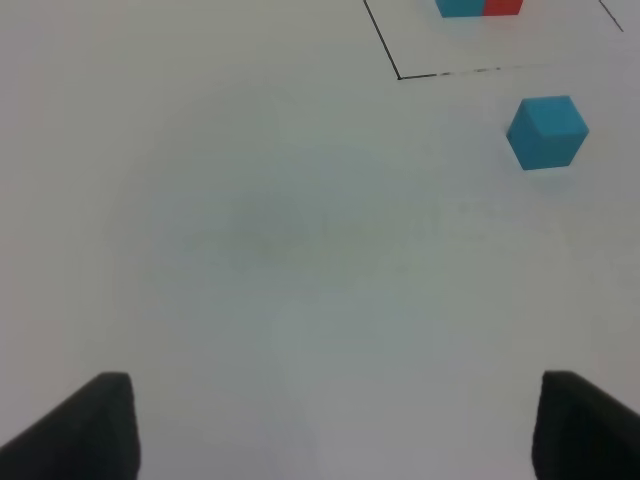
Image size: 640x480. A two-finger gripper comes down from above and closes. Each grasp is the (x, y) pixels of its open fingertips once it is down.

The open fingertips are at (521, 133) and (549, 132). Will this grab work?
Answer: No

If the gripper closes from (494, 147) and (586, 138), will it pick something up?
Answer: Yes

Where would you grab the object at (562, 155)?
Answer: [[492, 148], [588, 137]]

